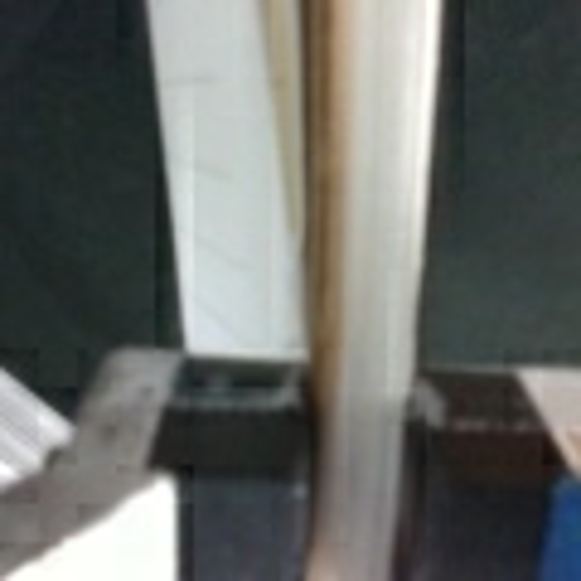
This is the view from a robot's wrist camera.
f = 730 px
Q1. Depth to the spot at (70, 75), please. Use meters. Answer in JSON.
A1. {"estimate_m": 0.507}

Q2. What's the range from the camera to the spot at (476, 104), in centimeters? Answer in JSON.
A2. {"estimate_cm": 46.9}

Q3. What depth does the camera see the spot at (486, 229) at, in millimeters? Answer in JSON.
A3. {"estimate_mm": 511}

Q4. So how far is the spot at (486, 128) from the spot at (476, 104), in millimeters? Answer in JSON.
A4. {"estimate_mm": 17}

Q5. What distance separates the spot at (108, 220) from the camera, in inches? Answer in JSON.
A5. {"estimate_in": 22.0}

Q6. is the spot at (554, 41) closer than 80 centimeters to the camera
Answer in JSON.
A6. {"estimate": true}

